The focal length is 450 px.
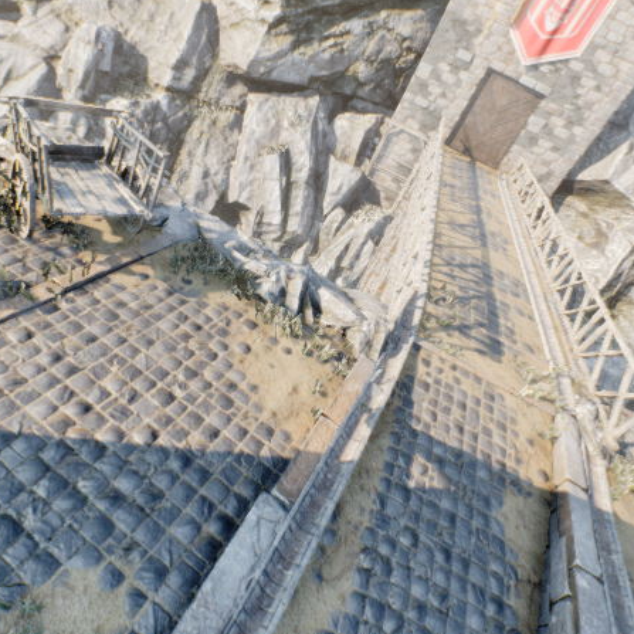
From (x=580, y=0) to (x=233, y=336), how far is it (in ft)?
72.7

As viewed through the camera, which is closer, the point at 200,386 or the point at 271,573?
the point at 271,573

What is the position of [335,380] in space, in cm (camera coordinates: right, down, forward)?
(26, 93, 701)

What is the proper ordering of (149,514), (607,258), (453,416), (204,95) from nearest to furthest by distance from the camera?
(149,514)
(453,416)
(607,258)
(204,95)

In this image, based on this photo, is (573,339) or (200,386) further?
(573,339)

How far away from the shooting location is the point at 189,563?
4392 millimetres

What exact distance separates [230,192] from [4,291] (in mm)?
20022

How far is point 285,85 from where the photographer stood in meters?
23.9

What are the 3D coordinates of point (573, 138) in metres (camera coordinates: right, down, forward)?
(12.29, -8.69, 21.68)

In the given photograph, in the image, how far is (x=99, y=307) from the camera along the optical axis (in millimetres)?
6174

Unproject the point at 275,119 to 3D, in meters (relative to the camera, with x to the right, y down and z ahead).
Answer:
(-2.28, -10.81, 23.82)

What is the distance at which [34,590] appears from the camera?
12.4 feet

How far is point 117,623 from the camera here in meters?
3.86

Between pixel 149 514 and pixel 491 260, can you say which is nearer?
pixel 149 514

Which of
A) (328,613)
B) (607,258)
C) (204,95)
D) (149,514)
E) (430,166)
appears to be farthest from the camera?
(204,95)

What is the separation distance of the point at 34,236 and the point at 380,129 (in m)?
22.2

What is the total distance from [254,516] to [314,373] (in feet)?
8.17

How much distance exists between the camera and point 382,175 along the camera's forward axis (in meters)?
24.9

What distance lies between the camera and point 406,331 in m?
8.60

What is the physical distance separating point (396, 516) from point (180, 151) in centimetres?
2271

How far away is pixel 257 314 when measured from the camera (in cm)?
727

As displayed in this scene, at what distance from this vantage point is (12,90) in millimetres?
20931

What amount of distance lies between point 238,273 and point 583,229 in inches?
855
